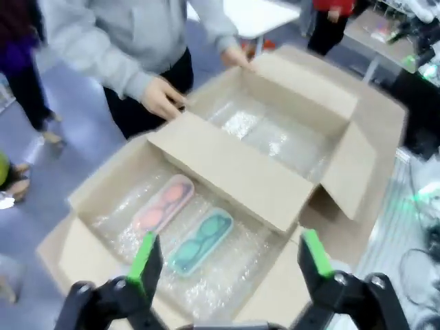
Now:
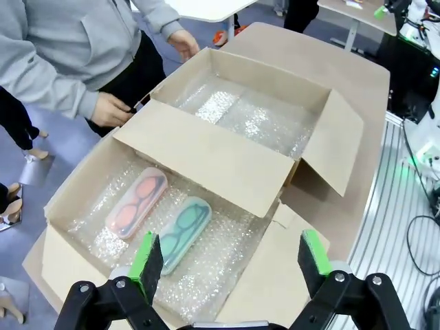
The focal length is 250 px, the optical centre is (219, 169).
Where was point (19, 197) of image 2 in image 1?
[27, 177]
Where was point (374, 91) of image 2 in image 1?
[388, 127]
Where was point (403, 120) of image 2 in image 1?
[410, 158]
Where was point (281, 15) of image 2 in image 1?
[305, 35]
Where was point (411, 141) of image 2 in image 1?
[415, 179]
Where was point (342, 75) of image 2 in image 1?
[361, 109]
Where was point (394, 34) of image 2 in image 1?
[413, 71]
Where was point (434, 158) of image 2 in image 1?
[434, 197]
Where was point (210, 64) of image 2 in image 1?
[239, 82]
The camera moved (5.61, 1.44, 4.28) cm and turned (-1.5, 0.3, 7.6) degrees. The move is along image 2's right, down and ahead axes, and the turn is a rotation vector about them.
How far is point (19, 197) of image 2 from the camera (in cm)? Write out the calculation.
In image 1: (27, 177)
Lens distortion: too large to triangulate
Depth by eye ≈ 155.6 cm
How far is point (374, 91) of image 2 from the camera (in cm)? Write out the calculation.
In image 1: (388, 127)
Lens distortion: too large to triangulate
Depth by eye ≈ 69.1 cm
